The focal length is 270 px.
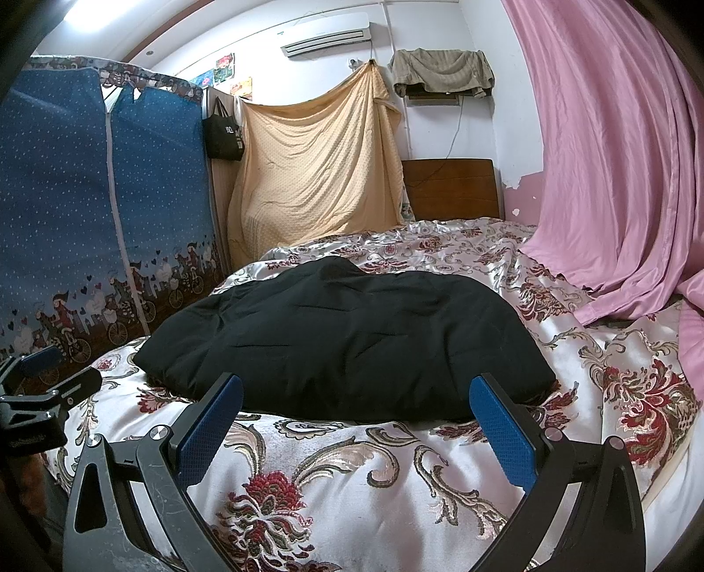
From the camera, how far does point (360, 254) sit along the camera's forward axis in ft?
3.387

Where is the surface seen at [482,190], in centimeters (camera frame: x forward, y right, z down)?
(175.1, 95.5, -79.9)

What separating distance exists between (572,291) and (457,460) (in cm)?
60.1

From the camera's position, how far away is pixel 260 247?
158.1cm

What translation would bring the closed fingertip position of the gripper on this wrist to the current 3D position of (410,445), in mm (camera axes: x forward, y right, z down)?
(46, 41, 71)

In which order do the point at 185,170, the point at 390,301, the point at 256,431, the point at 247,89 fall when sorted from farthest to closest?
1. the point at 247,89
2. the point at 185,170
3. the point at 390,301
4. the point at 256,431

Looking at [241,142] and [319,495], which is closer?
[319,495]

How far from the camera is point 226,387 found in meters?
0.098

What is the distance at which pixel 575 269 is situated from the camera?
593 millimetres

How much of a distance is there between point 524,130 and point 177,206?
1.988 metres

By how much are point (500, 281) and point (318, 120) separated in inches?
71.57

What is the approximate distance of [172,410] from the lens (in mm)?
219

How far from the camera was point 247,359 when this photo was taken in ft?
0.917

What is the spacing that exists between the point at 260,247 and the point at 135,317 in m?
0.891

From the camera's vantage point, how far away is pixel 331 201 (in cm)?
160.1

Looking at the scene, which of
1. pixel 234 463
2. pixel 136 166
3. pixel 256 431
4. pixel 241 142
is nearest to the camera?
pixel 234 463

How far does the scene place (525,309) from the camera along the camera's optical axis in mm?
452

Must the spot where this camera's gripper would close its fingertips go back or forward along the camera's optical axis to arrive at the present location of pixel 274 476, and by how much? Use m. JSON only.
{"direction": "forward", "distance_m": 0.022}

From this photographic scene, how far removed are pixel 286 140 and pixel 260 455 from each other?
204.1 centimetres

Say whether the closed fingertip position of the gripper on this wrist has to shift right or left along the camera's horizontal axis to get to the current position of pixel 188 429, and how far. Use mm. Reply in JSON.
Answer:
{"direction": "left", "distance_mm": 54}

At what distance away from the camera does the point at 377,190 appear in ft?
5.736

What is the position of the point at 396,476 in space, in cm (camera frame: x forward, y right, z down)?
(14.7, 2.8, 11.5)

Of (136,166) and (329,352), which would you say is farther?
(136,166)

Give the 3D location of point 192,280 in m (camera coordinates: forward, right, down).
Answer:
(1.207, -0.812, -0.086)

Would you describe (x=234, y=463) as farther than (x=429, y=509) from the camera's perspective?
Yes

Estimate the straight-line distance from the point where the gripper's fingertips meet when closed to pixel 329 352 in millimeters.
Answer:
145

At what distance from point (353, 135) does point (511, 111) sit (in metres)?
1.115
